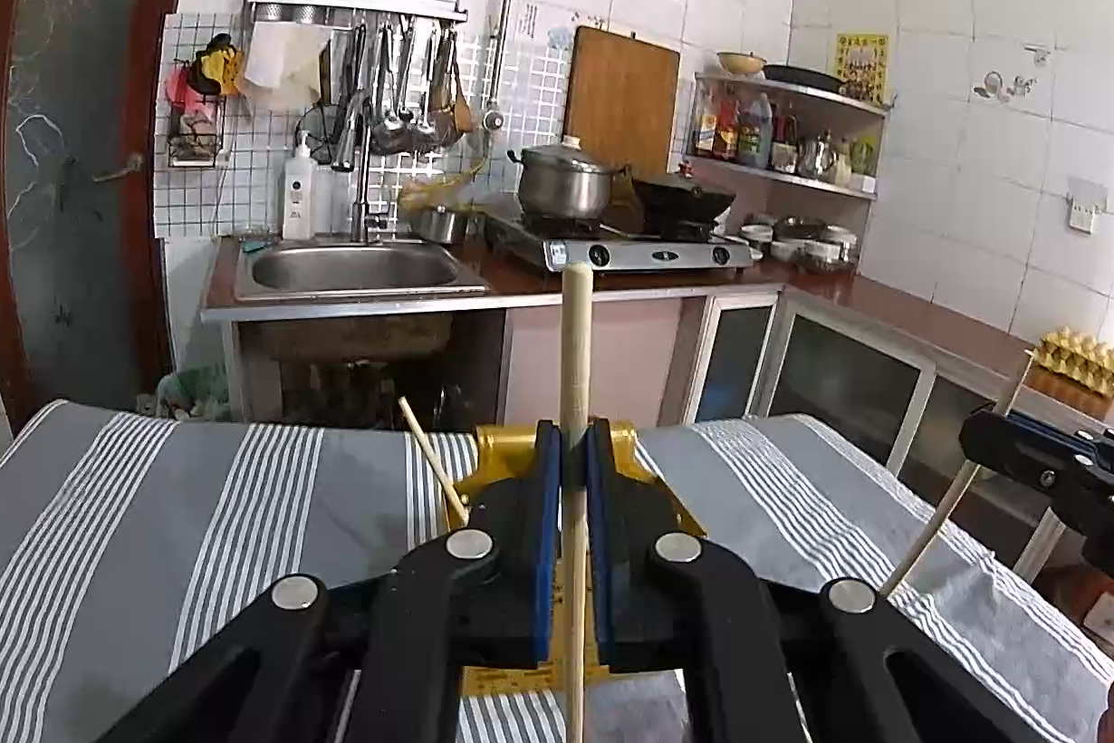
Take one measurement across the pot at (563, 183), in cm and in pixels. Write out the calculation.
Real size ≈ 24.8 cm
Edges: (517, 193), (613, 170)
Size in the image = sqrt((613 - 517)^2 + (193 - 170)^2) = 99 px
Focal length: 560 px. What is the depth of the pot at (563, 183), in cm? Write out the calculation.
Distance = focal length * real size / size in the image = 560 * 24.8 / 99 = 140.3 cm
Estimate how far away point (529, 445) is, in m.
0.34
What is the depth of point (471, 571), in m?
0.07
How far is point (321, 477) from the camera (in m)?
0.48
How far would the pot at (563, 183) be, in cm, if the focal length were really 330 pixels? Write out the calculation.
Distance = focal length * real size / size in the image = 330 * 24.8 / 99 = 82.7 cm
